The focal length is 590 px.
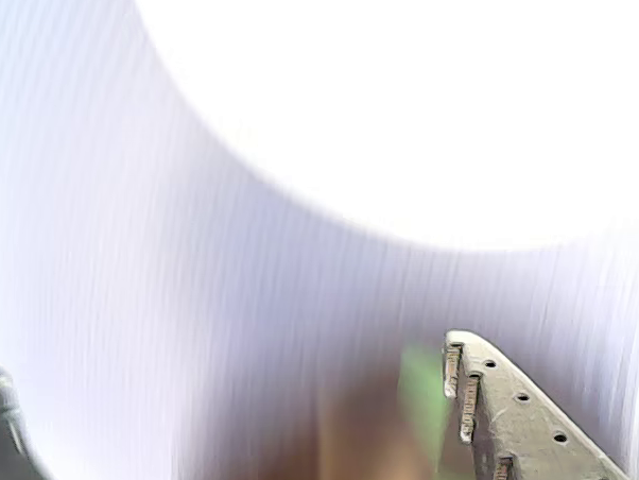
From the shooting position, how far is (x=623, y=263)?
0.600ft

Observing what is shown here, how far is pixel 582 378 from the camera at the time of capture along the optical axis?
0.201 m

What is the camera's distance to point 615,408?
0.200 metres

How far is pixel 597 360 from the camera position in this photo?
19.7 cm

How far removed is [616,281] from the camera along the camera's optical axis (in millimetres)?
186

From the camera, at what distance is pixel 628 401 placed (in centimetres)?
19.7

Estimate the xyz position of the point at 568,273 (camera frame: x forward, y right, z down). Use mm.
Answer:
(192, 88, 12)

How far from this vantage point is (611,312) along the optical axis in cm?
19.0

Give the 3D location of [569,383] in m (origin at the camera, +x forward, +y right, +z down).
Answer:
(0.203, 0.096, 0.057)

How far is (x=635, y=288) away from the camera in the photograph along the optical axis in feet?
0.603

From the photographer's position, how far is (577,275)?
7.52 inches
